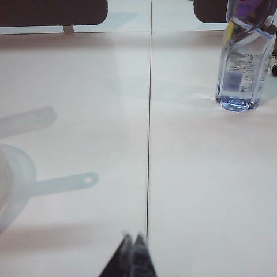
The shovel handle seen at <14, 123>: still ahead of the fingertips after they advance 0.12 metres in the direction they face?
yes
How much left-right adjustment before the fingers are lined up with the shovel handle seen at <14, 123> (m)? Reply in plain English.
Roughly 0.187 metres left.
